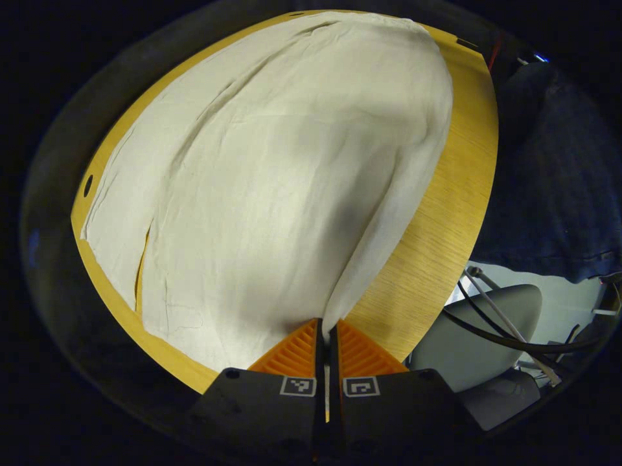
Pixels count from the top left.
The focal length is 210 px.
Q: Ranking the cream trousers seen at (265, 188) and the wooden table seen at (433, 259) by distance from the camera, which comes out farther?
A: cream trousers
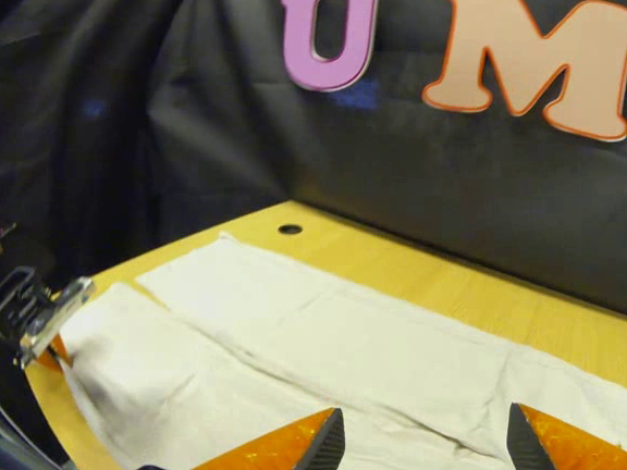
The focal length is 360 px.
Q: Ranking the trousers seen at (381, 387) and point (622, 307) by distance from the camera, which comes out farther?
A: point (622, 307)
